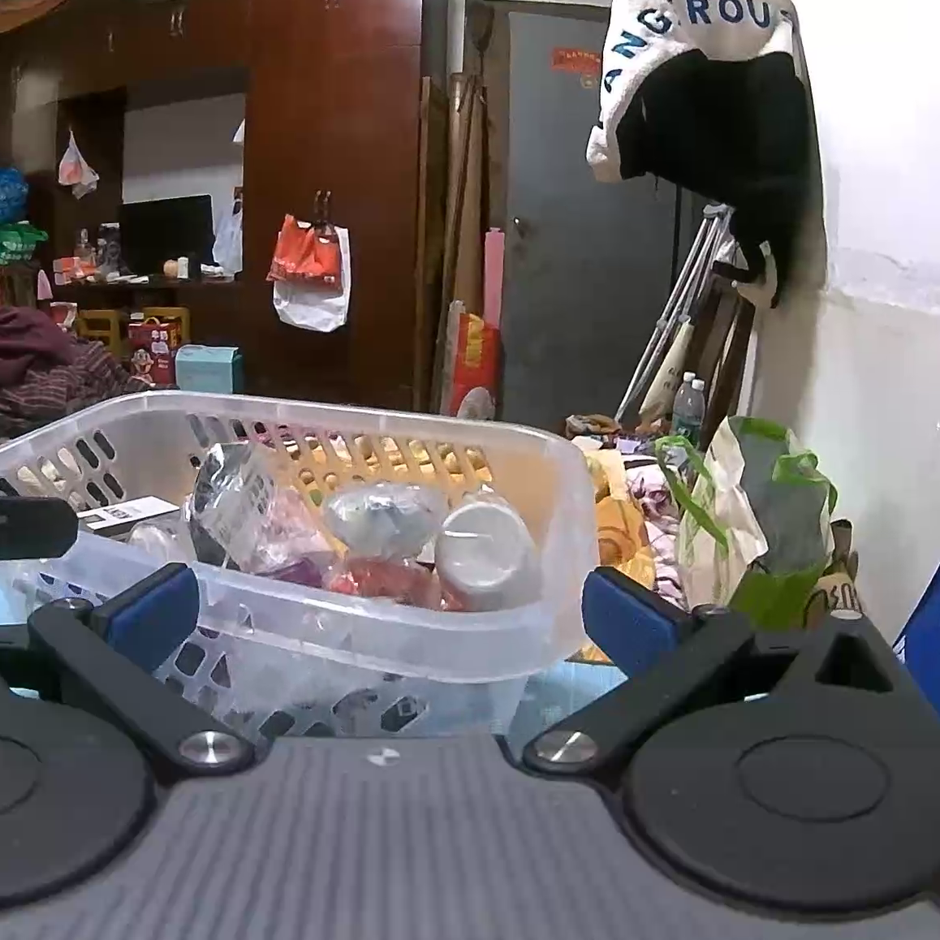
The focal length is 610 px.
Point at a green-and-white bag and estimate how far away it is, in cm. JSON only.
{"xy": [757, 527], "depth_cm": 60.8}
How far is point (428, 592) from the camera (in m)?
0.241
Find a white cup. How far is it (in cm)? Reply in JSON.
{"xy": [485, 555], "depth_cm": 24.2}
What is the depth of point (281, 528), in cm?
27.2
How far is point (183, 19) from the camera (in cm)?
223.7
